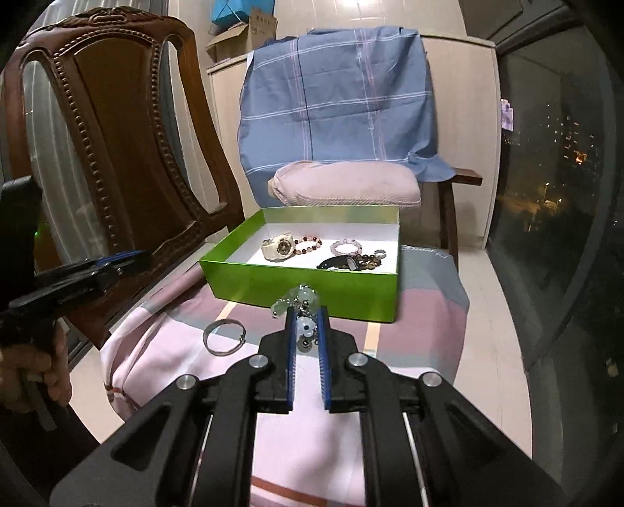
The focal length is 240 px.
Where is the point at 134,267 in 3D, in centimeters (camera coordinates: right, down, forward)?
(-15.2, 1.2, 17.1)

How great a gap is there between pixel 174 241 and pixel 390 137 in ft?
3.17

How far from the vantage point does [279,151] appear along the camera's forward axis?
1.06 m

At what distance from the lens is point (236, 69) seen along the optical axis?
3.414 ft

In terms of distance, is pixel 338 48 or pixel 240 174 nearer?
pixel 338 48

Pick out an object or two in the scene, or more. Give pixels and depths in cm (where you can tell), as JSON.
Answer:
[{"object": "pale pink bead bracelet", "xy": [346, 247]}, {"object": "carved wooden chair", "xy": [117, 156], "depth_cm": 25.7}, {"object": "red-and-pink bead bracelet", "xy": [307, 243]}, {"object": "pink cushion", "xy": [343, 187], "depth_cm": 52.1}, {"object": "cream watch", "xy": [277, 247], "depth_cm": 41.9}, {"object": "pale green bead bracelet", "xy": [298, 302]}]

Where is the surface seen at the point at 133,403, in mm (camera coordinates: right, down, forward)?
(-215, 184, 193)

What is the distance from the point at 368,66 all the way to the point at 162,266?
3.594 ft

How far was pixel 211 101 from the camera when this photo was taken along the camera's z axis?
1.17 meters

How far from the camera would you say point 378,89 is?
0.85m

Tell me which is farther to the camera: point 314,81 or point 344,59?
point 314,81

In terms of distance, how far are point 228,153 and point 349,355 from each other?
4.985 feet

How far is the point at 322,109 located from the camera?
969 millimetres

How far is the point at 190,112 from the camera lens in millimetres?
388

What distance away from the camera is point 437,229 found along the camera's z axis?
113.2 centimetres

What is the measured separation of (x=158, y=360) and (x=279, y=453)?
205 millimetres

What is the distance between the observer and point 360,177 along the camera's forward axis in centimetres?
57.9

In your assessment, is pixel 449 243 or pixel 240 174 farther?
pixel 240 174
